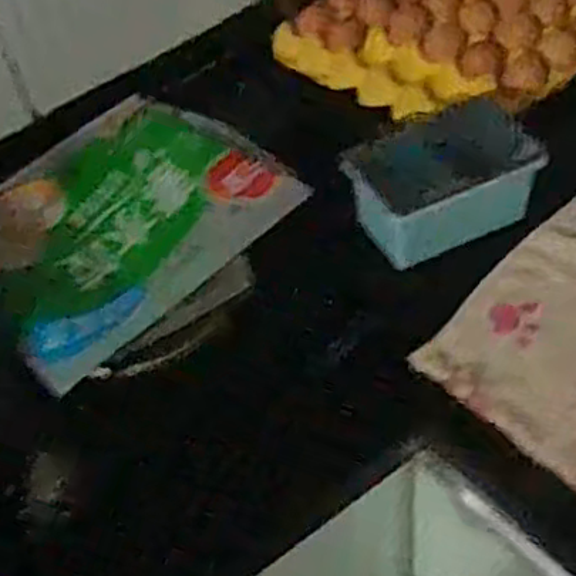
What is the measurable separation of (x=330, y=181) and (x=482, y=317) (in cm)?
17.9

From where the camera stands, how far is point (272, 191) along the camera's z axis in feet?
2.507

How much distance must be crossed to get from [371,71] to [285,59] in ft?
0.333

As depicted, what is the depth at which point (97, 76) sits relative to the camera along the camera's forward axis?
1.042 metres

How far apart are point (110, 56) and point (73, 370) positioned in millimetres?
510

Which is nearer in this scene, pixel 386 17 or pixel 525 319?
pixel 525 319

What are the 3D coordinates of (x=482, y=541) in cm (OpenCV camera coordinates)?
(22.1, 28.8, 102.7)

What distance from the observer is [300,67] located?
3.247 feet

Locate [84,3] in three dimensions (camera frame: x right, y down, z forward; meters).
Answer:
(-0.231, -0.324, 1.007)

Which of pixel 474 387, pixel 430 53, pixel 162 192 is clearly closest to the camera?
pixel 474 387

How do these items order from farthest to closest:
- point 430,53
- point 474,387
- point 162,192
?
1. point 430,53
2. point 162,192
3. point 474,387

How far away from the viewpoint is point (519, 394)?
698 mm

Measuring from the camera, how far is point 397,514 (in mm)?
1047

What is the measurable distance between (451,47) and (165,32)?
0.374 metres

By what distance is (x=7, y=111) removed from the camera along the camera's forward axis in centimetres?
95.7

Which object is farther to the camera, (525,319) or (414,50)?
(414,50)

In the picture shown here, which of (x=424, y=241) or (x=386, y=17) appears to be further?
(x=386, y=17)

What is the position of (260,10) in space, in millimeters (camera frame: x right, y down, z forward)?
(-32, -325, 1053)

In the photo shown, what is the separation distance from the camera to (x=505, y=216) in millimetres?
779

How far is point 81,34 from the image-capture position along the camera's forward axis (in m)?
1.014

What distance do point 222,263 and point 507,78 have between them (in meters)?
0.364

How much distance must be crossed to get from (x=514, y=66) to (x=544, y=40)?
0.051 meters

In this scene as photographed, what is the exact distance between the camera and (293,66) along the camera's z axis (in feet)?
3.255
